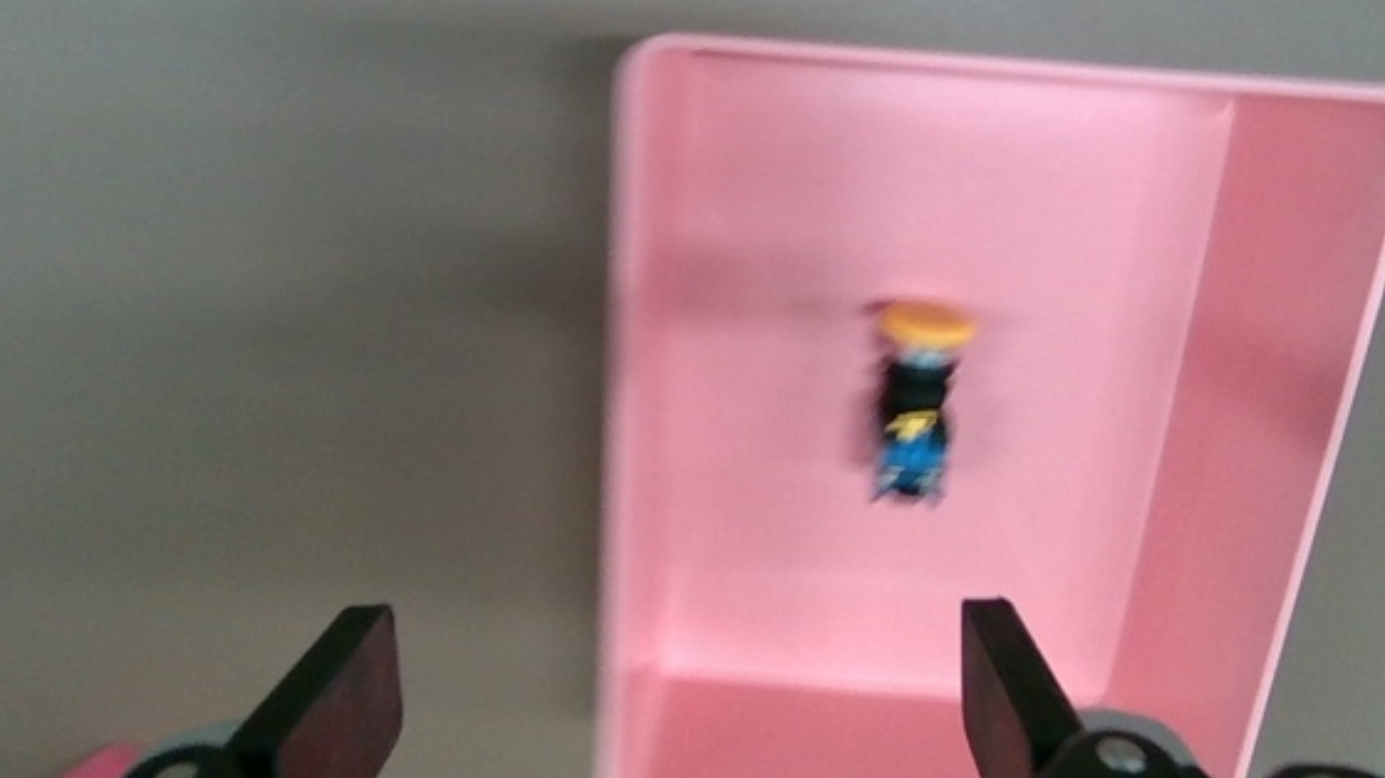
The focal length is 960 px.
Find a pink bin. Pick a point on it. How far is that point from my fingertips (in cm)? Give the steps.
Where the fingertips would meet: pixel (681, 618), depth ~ 16.4 cm
Pink bin: pixel (1165, 241), depth ~ 39.6 cm
Ahead = object depth - fingertip depth = 39.6 - 16.4 = 23.2 cm
Right of the fingertips ~ 18.5 cm
Down from the fingertips ~ -7.1 cm
Distance = sqrt(ahead**2 + right**2 + down**2) = sqrt(23.2**2 + 18.5**2 + (-7.1)**2) = 30.5 cm
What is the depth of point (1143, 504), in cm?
43.0
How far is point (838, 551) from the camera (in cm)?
44.5
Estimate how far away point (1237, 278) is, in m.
0.367
